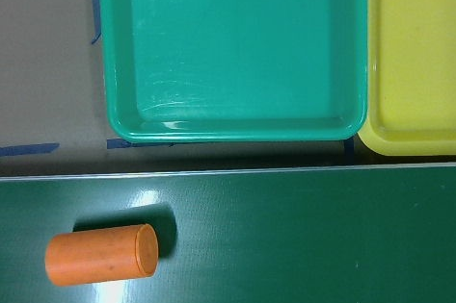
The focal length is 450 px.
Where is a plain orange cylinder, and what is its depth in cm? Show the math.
Position in the image: (123, 252)
Opposite edges: (98, 229), (104, 281)
Size in pixels = √((104 - 98)² + (281 - 229)²) = 52 px
True size ≈ 4.5 cm
Depth = focal length × true size / size in pixels = 450 × 4.5 / 52 = 38.9 cm
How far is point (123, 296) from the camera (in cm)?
41.3
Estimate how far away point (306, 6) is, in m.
0.443
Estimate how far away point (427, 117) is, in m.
0.455
